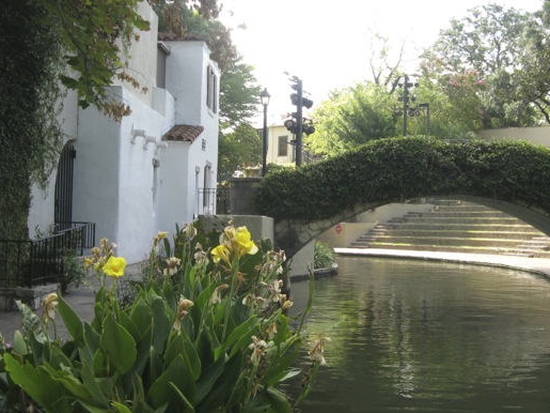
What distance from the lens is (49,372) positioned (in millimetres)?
2484

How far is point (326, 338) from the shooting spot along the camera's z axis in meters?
2.74

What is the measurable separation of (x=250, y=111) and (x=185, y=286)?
31.2 meters

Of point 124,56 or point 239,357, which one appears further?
point 124,56

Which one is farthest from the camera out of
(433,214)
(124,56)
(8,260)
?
(433,214)

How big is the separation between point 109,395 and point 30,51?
25.9 ft

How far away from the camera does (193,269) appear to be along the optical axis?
3.53m

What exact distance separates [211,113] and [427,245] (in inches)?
453

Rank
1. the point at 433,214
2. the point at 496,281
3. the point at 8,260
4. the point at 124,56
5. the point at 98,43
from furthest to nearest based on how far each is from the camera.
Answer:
the point at 433,214
the point at 496,281
the point at 124,56
the point at 8,260
the point at 98,43

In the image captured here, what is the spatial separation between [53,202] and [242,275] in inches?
347

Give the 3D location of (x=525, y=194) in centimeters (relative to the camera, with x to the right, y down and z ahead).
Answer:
(491, -24, 1371)

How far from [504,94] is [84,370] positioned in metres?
20.5

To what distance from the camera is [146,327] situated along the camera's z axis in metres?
2.78

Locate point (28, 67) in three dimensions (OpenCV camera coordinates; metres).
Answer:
(-3.34, -1.87, 9.45)

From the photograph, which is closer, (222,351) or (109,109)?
(222,351)

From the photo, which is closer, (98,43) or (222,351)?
(222,351)

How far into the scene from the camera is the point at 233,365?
9.11 feet

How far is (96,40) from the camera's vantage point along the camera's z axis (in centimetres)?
765

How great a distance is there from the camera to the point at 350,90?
3350 centimetres

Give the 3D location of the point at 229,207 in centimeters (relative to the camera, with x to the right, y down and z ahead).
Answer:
(-97, 1, 1489)

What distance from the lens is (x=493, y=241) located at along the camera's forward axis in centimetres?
2723

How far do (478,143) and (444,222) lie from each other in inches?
666

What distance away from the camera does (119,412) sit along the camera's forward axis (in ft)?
8.04
